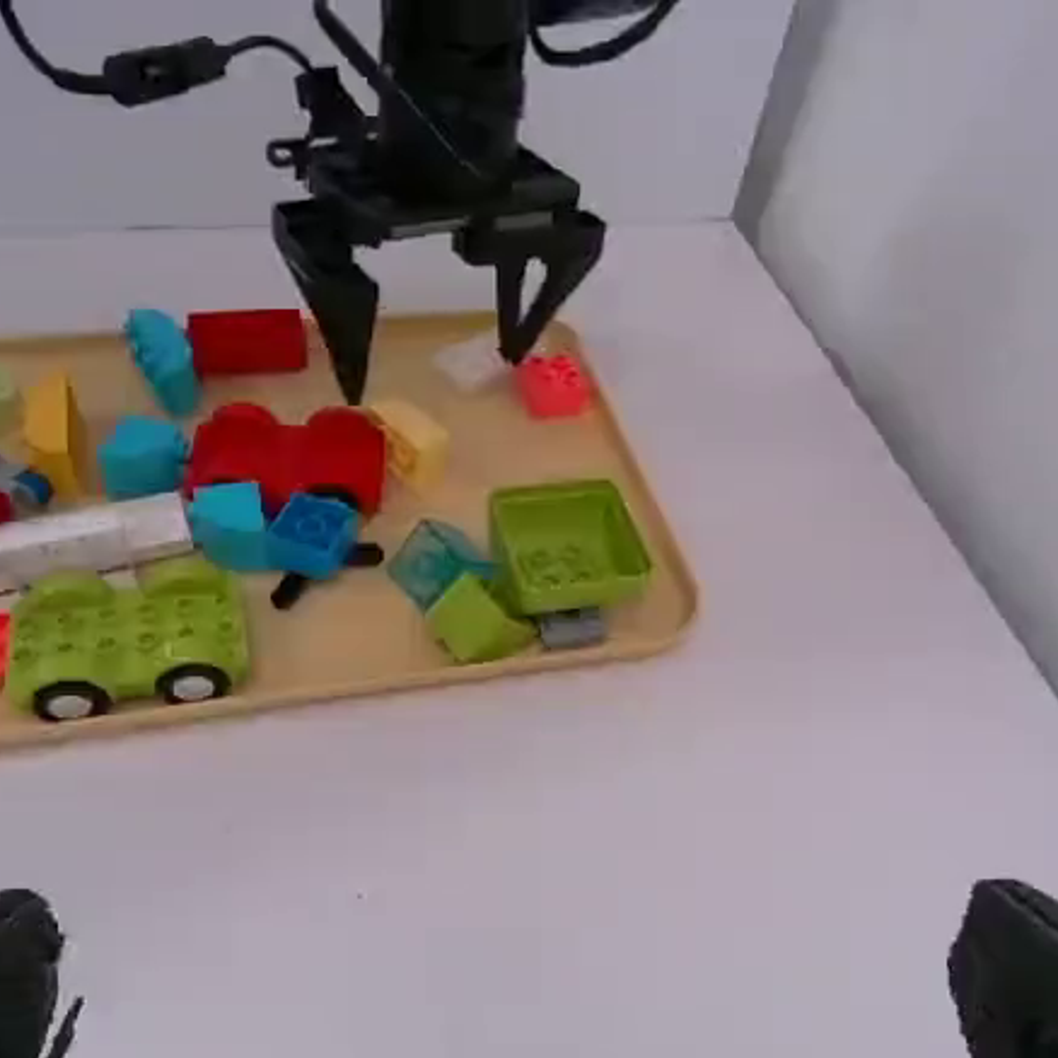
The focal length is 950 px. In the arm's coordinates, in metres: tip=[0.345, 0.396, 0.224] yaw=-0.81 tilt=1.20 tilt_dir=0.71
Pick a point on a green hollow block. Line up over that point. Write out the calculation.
Green hollow block: at (566, 544)
Going straight down, the gripper lands: below the picture
Gap right in the picture: about 0.053 m
Gap up in the picture: about 0.277 m
Picture right, in the arm's axes = (cos(yaw), sin(yaw)) = (cos(-0.81), sin(-0.81)) = (0.689, -0.724)
Picture up, in the arm's axes = (-sin(yaw), cos(yaw)) = (0.724, 0.689)
Move = gap right * picture right + gap up * picture up = 0.053 * (0.689, -0.724) + 0.277 * (0.724, 0.689) = (0.237, 0.152) m
Target = tip + move = (0.345, 0.396) + (0.237, 0.152) = (0.582, 0.548) m
Length of the move = sqrt(0.237^2 + 0.152^2) = 0.282 m
Lined up before the move (within 0.02 m)? 0.282 >= 0.02, so no
